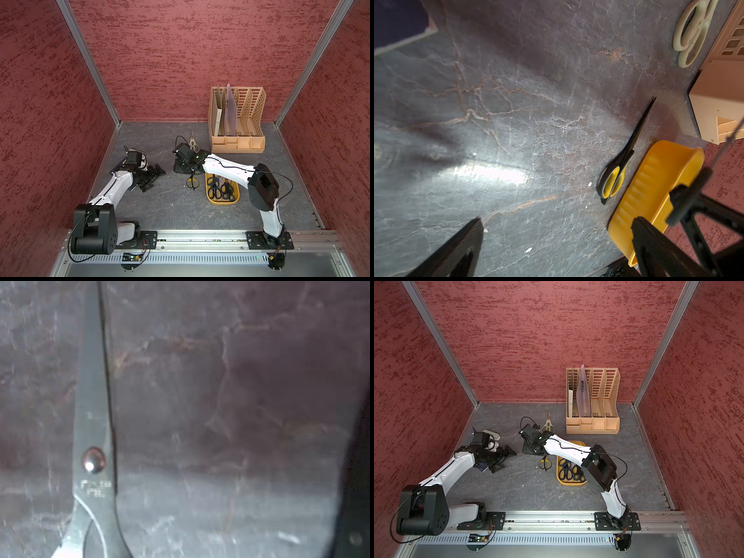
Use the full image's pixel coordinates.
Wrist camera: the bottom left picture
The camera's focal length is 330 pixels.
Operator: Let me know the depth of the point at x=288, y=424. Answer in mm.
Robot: 173 mm
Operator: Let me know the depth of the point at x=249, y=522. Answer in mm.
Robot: 172 mm
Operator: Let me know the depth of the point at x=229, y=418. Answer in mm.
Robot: 177 mm
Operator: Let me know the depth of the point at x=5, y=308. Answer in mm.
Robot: 199 mm
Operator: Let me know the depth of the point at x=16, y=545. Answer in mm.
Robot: 188 mm
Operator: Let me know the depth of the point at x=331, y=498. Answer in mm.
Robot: 169 mm
